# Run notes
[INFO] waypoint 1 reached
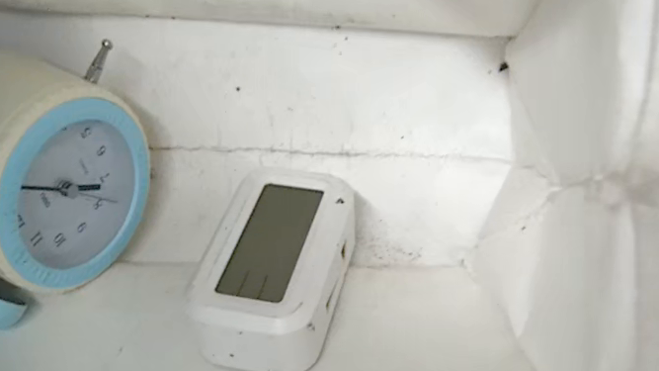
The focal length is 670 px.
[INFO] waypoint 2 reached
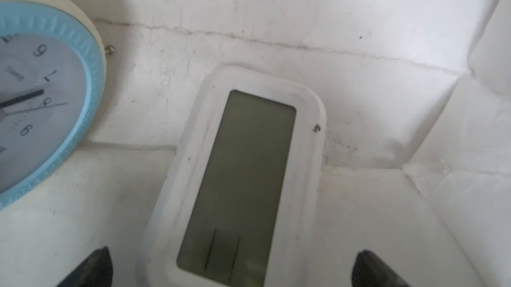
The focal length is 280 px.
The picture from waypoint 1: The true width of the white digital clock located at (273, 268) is six centimetres.
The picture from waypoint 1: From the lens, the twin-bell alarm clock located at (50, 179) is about twenty-five centimetres away.
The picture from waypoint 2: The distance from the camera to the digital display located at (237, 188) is ten centimetres.
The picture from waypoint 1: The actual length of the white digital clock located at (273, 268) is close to nine centimetres.
